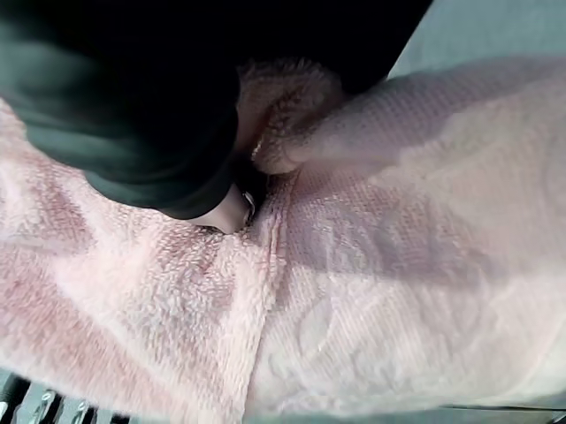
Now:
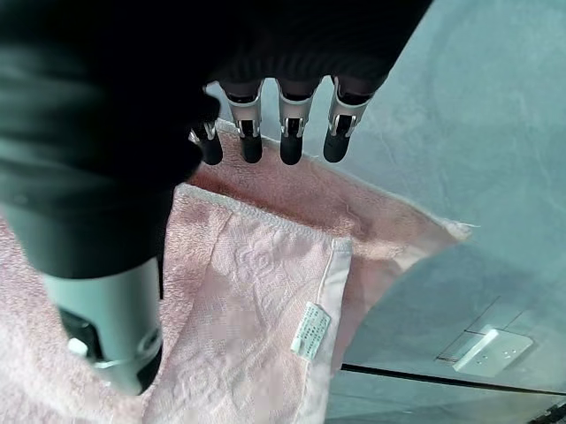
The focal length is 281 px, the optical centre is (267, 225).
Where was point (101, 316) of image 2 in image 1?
moved
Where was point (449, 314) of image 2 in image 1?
hidden
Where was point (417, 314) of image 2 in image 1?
hidden
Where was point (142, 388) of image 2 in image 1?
on the gripper
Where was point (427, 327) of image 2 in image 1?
hidden
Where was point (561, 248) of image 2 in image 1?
out of view
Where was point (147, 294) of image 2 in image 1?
on the gripper
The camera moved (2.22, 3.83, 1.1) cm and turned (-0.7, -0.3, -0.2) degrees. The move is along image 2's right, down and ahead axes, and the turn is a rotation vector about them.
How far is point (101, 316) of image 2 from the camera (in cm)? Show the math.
Same point in image 1: it moved, so can't triangulate
Depth by eye ≈ 6.4 cm
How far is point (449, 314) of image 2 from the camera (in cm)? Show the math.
Same point in image 1: hidden, so can't triangulate
Depth by eye ≈ 35.5 cm
